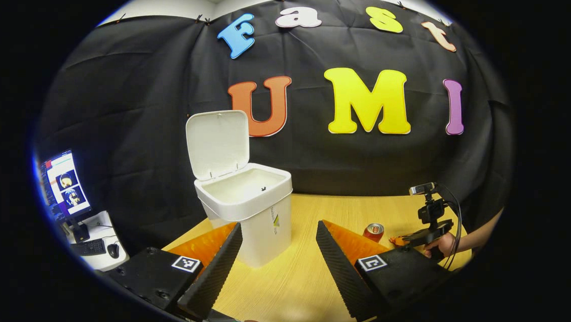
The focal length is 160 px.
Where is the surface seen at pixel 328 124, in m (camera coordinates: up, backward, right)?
(0.169, -0.624, 0.174)

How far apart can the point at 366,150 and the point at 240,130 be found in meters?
0.490

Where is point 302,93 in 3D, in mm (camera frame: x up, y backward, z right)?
(320, -617, 74)

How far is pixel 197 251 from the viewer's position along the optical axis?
0.081 meters

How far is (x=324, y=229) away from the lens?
126 millimetres

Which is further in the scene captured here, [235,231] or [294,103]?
[294,103]

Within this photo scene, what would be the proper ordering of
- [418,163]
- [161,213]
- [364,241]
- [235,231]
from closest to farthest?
1. [364,241]
2. [235,231]
3. [418,163]
4. [161,213]

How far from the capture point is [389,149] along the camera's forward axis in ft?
1.853

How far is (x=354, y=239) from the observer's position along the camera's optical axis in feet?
0.339

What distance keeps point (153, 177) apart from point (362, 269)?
3.107 feet

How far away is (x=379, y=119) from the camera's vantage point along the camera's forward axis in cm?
54.6

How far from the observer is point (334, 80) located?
554mm

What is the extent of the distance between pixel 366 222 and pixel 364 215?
0.172ft

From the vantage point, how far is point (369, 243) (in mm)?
93

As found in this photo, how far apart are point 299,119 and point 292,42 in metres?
0.432

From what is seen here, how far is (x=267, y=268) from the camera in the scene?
366mm

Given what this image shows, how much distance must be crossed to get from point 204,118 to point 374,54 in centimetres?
70.8

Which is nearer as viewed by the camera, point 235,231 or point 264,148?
point 235,231

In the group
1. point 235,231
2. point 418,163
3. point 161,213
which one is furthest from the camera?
point 161,213

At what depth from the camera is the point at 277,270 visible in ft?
1.173

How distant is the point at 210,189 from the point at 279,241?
249 millimetres

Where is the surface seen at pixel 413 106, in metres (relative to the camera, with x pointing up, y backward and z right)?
(0.240, -0.458, 0.516)
